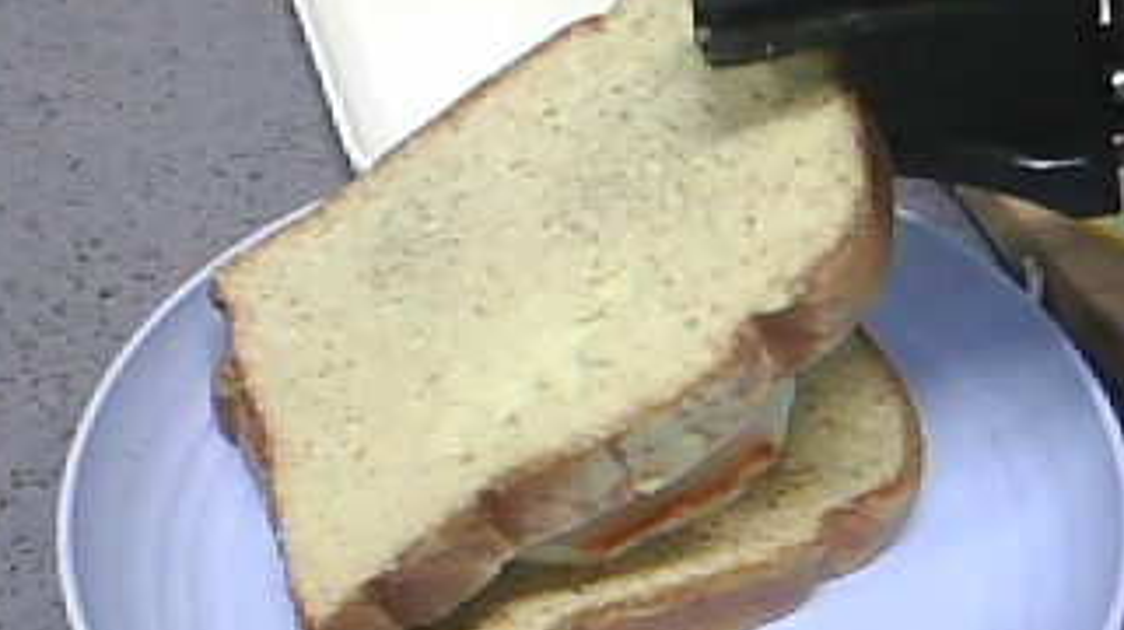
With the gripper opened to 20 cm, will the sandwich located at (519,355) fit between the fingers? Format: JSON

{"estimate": true}

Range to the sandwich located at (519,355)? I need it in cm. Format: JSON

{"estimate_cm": 33}

